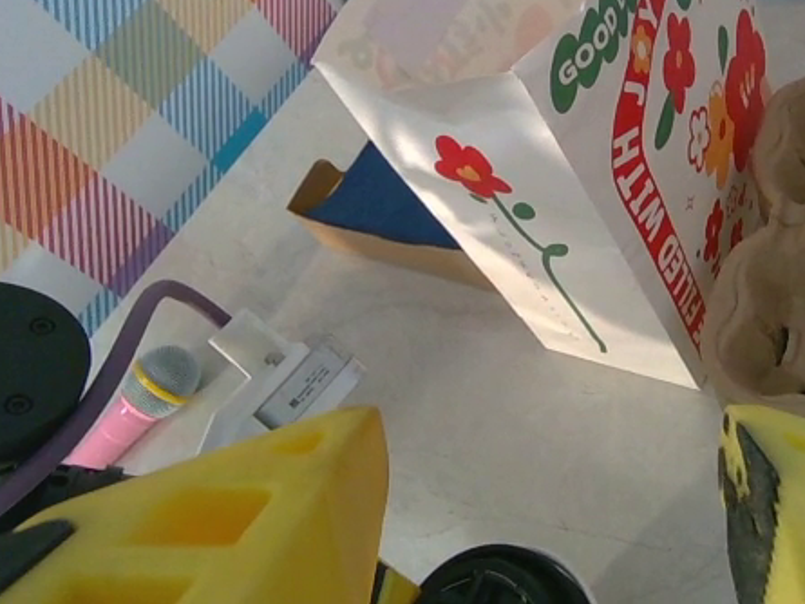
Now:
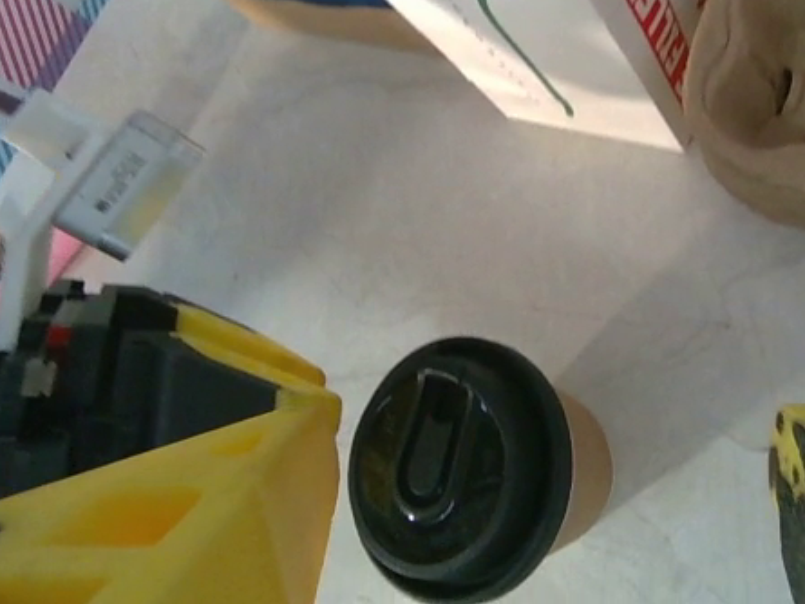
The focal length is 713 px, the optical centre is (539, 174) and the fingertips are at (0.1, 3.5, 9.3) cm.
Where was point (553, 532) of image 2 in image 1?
out of view
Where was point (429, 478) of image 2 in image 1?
out of view
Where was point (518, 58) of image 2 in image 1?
[567, 306]
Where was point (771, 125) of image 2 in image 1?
[772, 374]
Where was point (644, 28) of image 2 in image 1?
[670, 289]
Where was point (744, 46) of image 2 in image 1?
[749, 309]
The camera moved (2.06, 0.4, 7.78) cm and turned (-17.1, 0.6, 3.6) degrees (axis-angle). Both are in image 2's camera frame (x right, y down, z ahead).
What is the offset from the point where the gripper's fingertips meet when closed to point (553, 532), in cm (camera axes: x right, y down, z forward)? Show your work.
Match in image 1: out of view, so can't triangulate
Estimated depth: about 23.0 cm
Right of the camera = (x - centre x) * depth / focal length = (553 - 539) * 23.0 / 713 = 0.5 cm
Down from the camera = (y - centre y) * depth / focal length = (532 - 174) * 23.0 / 713 = 11.5 cm
From the fingertips = (right, down, depth) - fingertips = (0.5, 11.5, 23.0) - (0.1, 3.5, 9.3) = (0.4, 8.0, 13.7) cm
Between the fingers? no
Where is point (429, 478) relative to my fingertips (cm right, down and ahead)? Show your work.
Match in image 1: out of view, so can't triangulate
Estimated depth: about 23.9 cm
Right of the camera = (x - centre x) * depth / focal length = (429 - 539) * 23.9 / 713 = -3.7 cm
Down from the camera = (y - centre y) * depth / focal length = (478 - 174) * 23.9 / 713 = 10.2 cm
From the fingertips = (right, down, depth) - fingertips = (-3.7, 10.2, 23.9) - (0.1, 3.5, 9.3) = (-3.8, 6.7, 14.6) cm
Between the fingers? no
